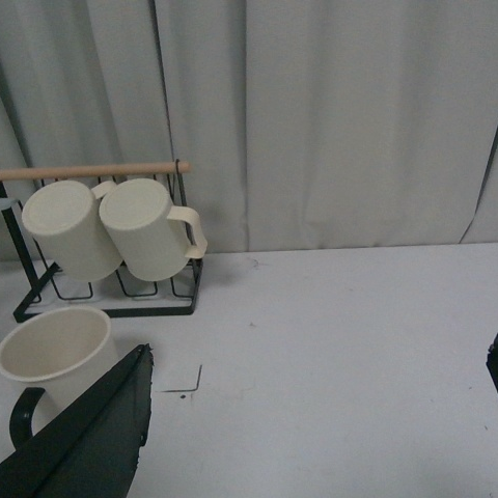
How far left/right must the TCP travel to sit in line with the white mug at (58, 352)? A rough figure will do. Don't use digits.
twenty-two centimetres to the left
After going 10 centimetres forward, am I still short of the white mug at (58, 352)? Answer yes or no.
yes
If we only count the gripper's forward direction, how far is the cup at (143, 223) from the fingertips? A rough figure will do. Don't use digits.
thirty centimetres
Please say if the cup at (143, 223) is on the left or right of the tool.
left
